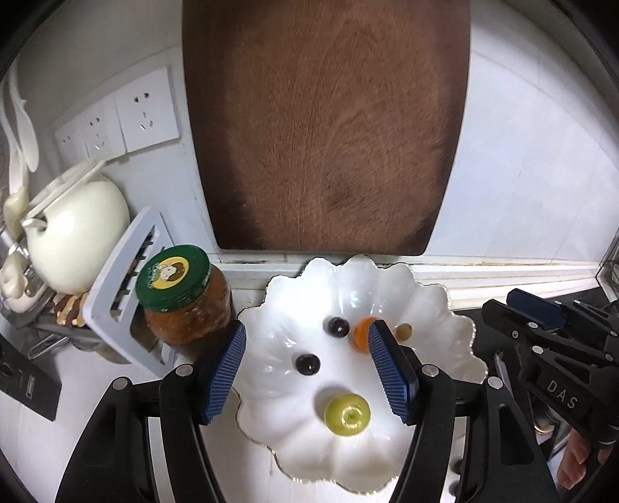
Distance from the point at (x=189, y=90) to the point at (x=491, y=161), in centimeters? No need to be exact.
approximately 35 cm

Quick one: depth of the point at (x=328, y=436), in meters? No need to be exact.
approximately 0.20 m

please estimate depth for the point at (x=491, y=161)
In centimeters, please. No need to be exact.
approximately 21 cm

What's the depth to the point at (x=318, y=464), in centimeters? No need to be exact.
approximately 16 cm

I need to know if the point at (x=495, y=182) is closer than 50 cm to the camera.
yes

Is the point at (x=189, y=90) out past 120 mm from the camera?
yes

